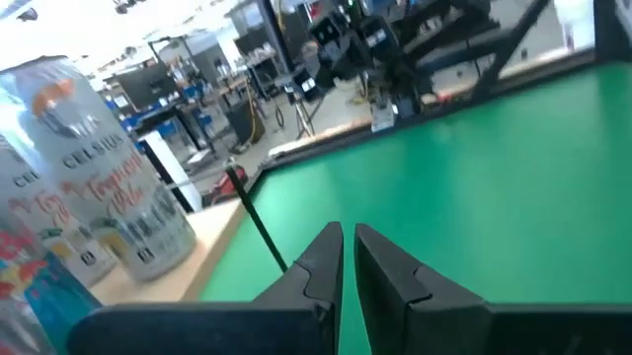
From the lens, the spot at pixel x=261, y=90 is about 506.8 cm away.
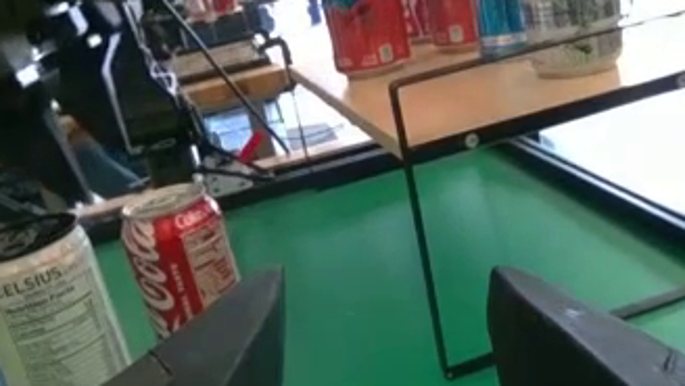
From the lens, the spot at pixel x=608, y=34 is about 41.9 cm away.
